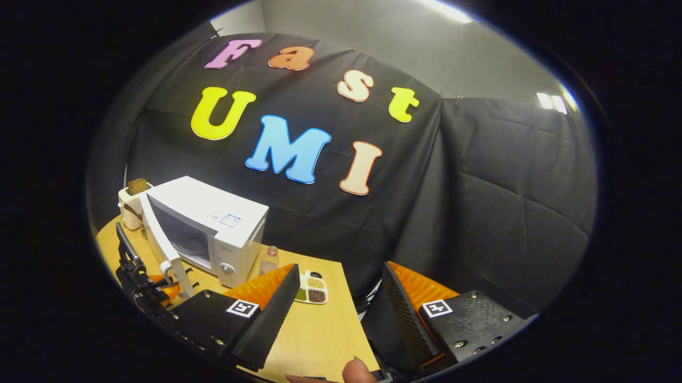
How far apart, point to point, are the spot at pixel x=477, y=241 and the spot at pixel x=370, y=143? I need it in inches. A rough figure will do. 28 inches
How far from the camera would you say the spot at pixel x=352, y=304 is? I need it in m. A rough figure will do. 0.51 meters
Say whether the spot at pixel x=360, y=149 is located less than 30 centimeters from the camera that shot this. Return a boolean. false
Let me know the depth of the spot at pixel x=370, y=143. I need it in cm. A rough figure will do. 80 centimeters
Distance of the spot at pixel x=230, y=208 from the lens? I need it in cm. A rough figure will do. 46 centimeters
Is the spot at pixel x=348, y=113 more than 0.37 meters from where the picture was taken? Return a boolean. true
